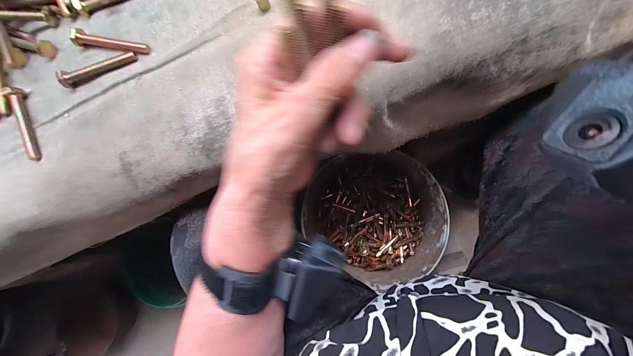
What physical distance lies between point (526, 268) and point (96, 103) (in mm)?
419

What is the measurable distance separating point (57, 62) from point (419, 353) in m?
0.393

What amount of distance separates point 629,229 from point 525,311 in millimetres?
117

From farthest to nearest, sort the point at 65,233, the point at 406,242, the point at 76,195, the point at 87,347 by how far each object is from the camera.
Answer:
the point at 87,347, the point at 406,242, the point at 65,233, the point at 76,195

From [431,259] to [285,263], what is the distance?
35.2 cm

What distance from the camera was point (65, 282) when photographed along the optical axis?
78.9 cm

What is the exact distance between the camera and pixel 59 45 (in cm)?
23.8

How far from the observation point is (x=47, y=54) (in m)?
0.233

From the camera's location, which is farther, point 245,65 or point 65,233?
point 65,233

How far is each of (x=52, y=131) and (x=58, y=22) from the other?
4.14 inches

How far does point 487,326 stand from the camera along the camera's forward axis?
0.612 feet

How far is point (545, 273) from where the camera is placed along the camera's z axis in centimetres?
24.8

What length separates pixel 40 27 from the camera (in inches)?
9.47

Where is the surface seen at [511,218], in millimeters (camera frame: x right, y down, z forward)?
(202, 42, 276)

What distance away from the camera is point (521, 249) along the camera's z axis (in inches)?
10.52

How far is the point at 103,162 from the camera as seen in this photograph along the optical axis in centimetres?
21.7

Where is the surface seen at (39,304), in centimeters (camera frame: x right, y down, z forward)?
(-79.8, 36.4, 76.6)

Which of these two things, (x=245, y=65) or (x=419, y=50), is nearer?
(x=245, y=65)

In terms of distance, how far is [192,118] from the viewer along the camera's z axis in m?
0.213

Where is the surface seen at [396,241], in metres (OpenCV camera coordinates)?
(0.160, 0.126, 0.533)

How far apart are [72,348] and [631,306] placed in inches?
38.79

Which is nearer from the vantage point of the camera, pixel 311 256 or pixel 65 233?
pixel 311 256

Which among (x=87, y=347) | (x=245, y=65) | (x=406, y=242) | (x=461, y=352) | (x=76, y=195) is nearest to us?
(x=245, y=65)
